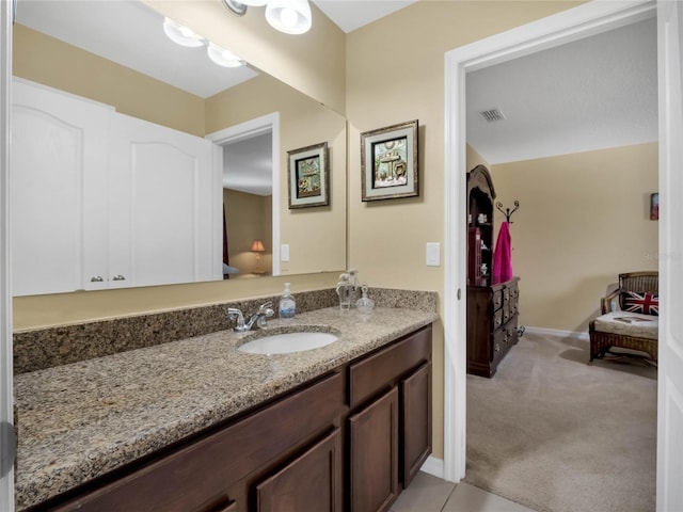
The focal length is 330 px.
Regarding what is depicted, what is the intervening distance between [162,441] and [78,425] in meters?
0.16

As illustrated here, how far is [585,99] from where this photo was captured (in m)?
2.95

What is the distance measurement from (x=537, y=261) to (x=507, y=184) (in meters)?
1.21

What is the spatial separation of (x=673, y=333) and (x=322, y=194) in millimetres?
1611

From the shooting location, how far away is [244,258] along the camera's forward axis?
1525 millimetres

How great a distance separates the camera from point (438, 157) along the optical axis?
1.75 m

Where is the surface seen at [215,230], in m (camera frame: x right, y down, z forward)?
(-0.53, -0.10, 1.39)

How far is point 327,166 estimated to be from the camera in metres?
1.98

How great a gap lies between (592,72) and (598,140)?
191 centimetres

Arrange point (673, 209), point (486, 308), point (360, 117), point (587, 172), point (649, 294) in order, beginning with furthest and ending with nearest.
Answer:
1. point (587, 172)
2. point (649, 294)
3. point (486, 308)
4. point (360, 117)
5. point (673, 209)

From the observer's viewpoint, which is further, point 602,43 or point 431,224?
point 602,43

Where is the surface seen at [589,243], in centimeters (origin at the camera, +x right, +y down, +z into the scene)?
(327, -16, 438)

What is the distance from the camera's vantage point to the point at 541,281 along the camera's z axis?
4.72m

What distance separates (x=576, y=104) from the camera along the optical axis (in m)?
3.04

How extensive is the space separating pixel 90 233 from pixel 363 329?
3.29 feet

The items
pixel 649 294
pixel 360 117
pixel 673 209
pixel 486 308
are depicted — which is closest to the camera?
pixel 673 209

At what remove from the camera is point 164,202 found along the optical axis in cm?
120

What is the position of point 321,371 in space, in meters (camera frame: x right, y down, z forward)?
(-0.06, 0.34, 0.97)

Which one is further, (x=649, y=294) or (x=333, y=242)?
(x=649, y=294)

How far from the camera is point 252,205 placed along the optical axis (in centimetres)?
158

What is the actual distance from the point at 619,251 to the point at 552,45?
150 inches

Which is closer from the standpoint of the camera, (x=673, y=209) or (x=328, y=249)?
(x=673, y=209)

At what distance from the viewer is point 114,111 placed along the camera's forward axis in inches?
42.1
